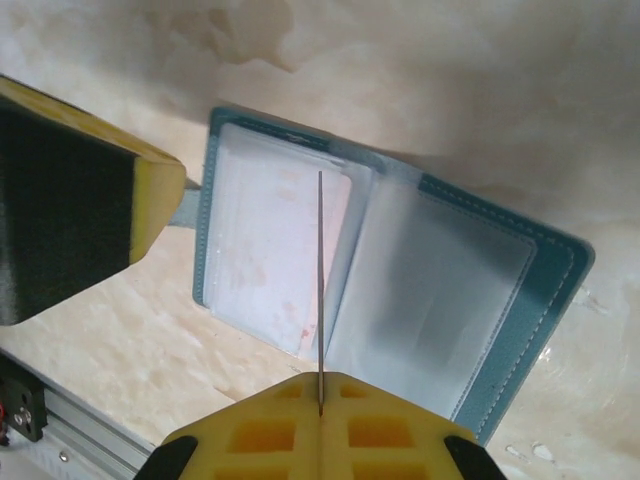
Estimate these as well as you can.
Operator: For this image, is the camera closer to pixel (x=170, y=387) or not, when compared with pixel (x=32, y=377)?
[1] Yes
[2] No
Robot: 1
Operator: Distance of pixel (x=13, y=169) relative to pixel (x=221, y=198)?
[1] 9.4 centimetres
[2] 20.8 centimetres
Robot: 1
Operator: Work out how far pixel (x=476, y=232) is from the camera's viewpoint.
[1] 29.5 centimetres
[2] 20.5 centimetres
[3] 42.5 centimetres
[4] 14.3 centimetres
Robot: 4
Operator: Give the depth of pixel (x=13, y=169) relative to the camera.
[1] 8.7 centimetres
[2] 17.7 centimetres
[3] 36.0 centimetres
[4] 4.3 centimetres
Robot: 1
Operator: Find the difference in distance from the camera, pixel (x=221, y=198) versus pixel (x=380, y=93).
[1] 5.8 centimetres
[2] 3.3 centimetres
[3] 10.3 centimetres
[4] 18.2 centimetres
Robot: 2
